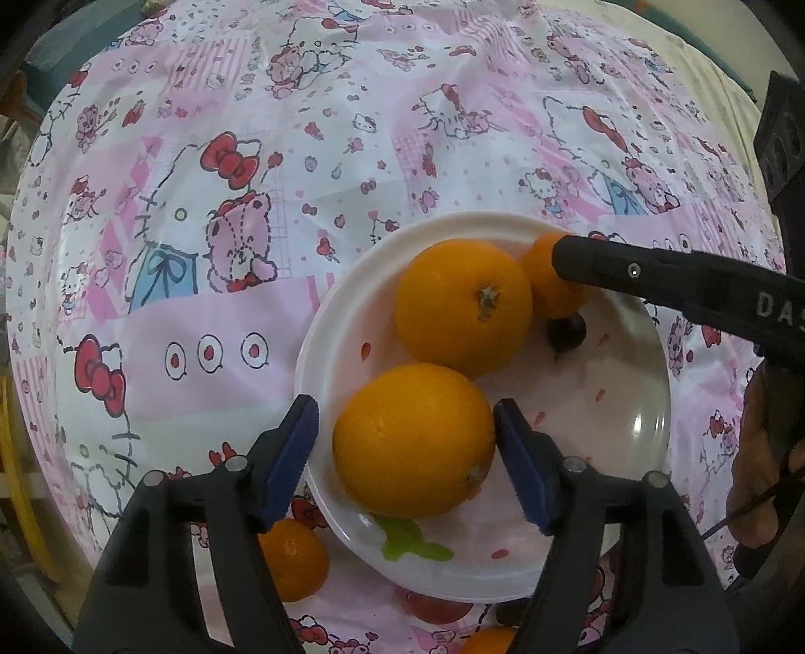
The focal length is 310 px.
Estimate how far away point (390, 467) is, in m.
0.090
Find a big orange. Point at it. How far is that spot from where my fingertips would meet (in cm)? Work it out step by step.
Where the fingertips would meet: pixel (403, 404), depth ≈ 13.1 cm
Big orange: pixel (464, 307), depth ≈ 11.4 cm
Forward = object depth − fingertip depth = 11.4 − 13.1 = -1.7 cm
Right of the fingertips ≈ 2.2 cm
Down from the fingertips ≈ -4.1 cm
Distance = √(forward² + right² + down²) = √((-1.7)² + 2.2² + (-4.1)²) = 5.0 cm
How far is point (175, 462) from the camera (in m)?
0.114
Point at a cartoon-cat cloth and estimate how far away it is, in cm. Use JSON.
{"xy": [202, 311], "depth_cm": 13.4}
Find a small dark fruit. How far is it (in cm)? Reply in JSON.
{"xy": [566, 331], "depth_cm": 15.3}
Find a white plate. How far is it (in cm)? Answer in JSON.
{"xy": [322, 352], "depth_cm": 13.3}
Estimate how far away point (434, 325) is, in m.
0.118
